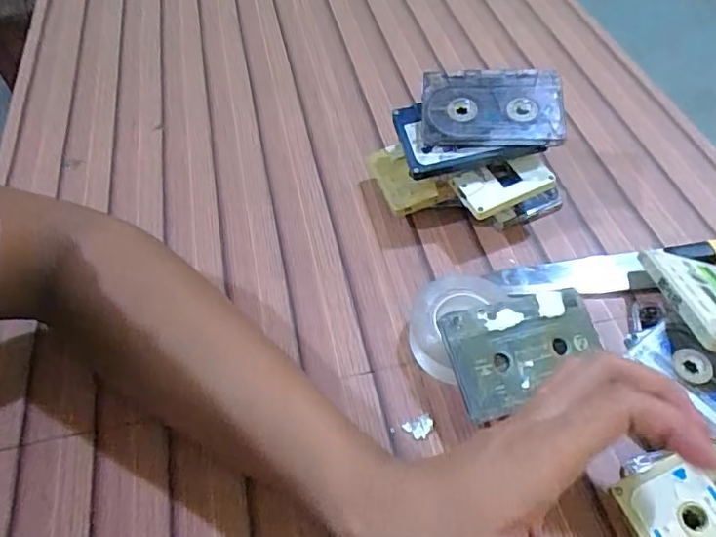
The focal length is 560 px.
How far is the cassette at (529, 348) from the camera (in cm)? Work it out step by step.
Edges: (454, 373), (593, 323)
Physical size ≈ 8.9 cm
Size in pixels = √((593 − 454)² + (373 − 323)²) = 148 px
Depth = focal length × physical size ÷ size in pixels = 560 × 8.9 ÷ 148 = 33.7 cm
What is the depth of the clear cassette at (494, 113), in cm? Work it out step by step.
Edges: (422, 108), (564, 108)
Physical size ≈ 10.3 cm
Size in pixels = 564 − 422 = 142 px
Depth = focal length × physical size ÷ size in pixels = 560 × 10.3 ÷ 142 = 40.6 cm
